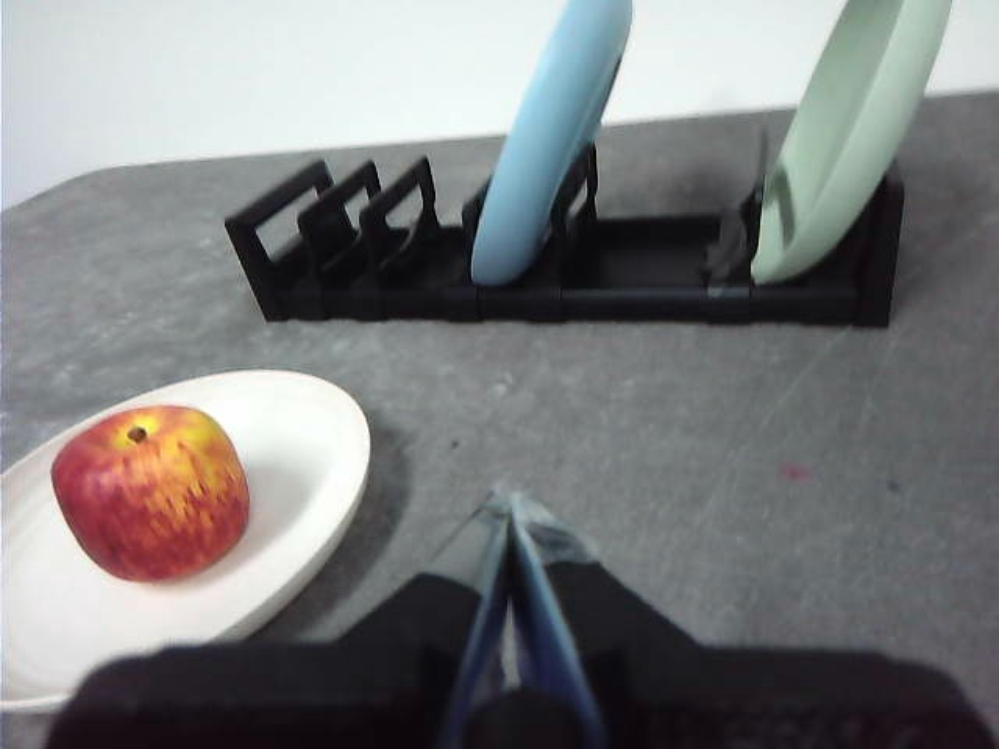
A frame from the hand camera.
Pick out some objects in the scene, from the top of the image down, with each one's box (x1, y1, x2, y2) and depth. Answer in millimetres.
blue plate: [471, 0, 632, 286]; 338 mm
white plate: [752, 0, 951, 284]; 308 mm
black dish rack: [226, 145, 904, 326]; 440 mm
white plate: [0, 371, 370, 710]; 372 mm
red apple: [52, 406, 250, 580]; 274 mm

